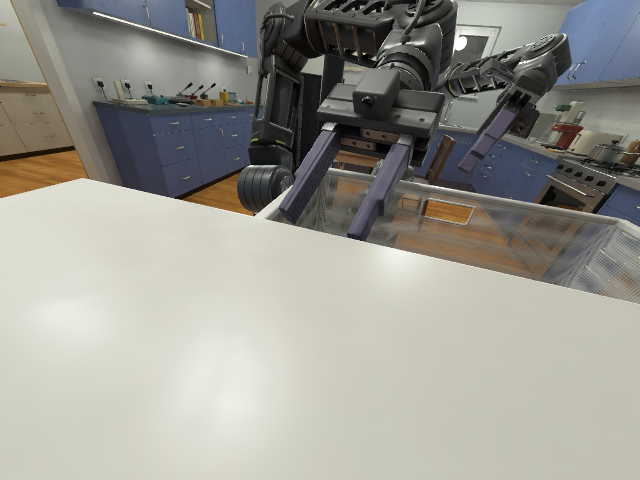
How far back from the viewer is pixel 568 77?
2.441m

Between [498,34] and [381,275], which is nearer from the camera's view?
[381,275]

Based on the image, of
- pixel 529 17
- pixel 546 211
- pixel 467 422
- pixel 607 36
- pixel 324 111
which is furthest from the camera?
pixel 529 17

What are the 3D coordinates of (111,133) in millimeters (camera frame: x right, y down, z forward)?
(-1929, -985, 2165)

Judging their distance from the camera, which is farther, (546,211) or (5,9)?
(5,9)

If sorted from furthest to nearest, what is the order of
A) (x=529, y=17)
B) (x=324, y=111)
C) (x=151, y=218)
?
(x=529, y=17) → (x=324, y=111) → (x=151, y=218)

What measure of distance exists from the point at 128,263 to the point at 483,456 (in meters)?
0.105

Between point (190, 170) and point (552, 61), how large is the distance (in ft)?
9.283

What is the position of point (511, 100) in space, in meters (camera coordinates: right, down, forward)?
(0.346, -0.252, 0.423)

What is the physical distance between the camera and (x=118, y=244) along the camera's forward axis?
0.280 feet

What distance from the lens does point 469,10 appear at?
321.0 centimetres

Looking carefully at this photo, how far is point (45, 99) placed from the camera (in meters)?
3.223

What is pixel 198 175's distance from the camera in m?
2.672

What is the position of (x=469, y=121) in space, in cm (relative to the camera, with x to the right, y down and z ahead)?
(243.5, -193.0, 381.3)

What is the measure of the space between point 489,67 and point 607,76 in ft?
9.406

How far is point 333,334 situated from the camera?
2.45 inches

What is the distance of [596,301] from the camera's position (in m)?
0.085

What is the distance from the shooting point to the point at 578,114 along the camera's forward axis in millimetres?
2427

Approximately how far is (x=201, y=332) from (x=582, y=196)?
251.4 centimetres

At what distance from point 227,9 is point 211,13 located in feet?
0.928

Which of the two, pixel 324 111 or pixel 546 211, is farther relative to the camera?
pixel 546 211

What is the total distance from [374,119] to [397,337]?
0.204m

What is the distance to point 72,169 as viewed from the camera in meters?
3.034
